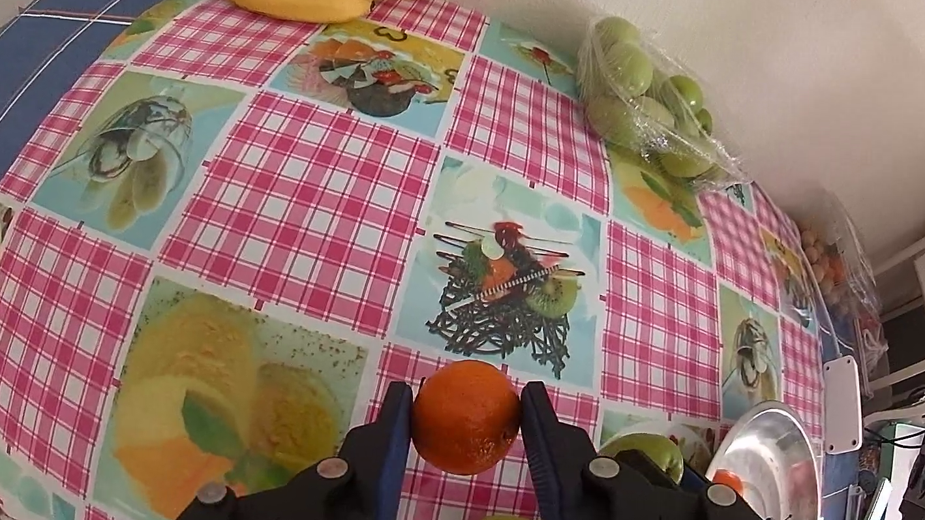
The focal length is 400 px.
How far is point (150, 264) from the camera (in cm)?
15.2
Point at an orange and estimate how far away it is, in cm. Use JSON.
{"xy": [466, 409], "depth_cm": 11.1}
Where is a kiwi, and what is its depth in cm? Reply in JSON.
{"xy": [553, 297], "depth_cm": 22.5}
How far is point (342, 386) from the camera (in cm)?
16.9
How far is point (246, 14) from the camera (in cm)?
22.9
